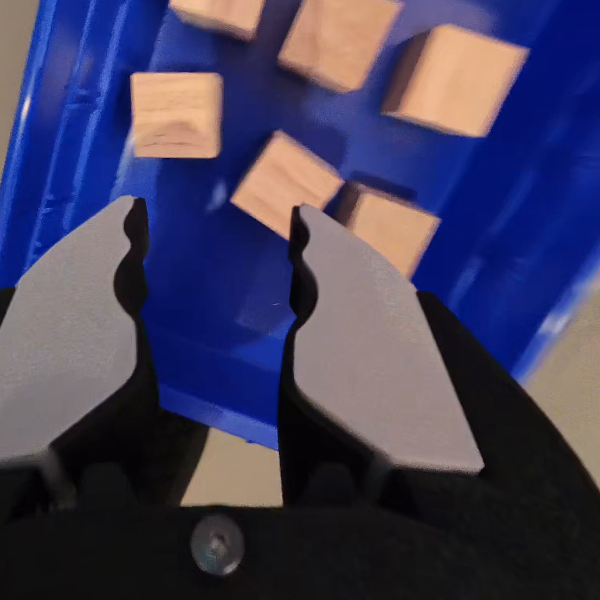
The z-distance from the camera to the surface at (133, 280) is 9.3 centimetres.
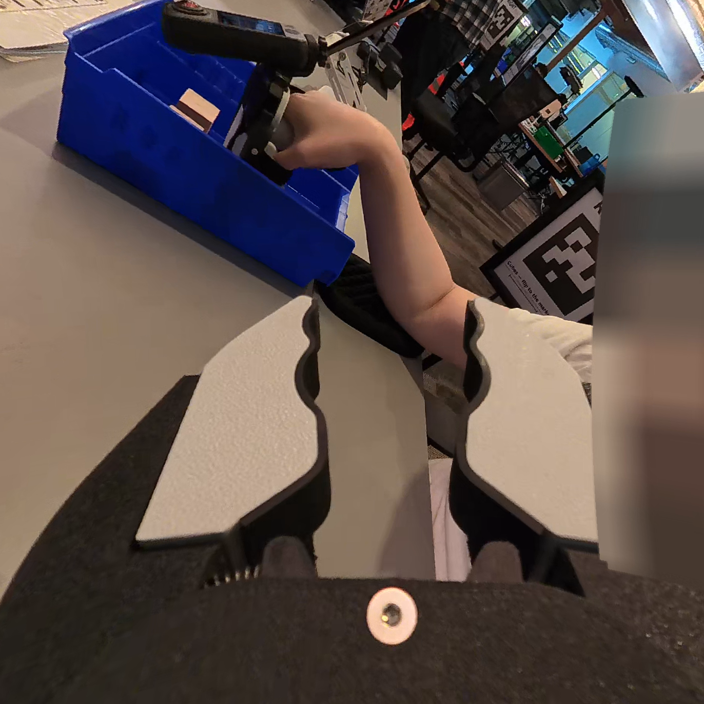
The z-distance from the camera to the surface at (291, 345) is 10.5 centimetres.
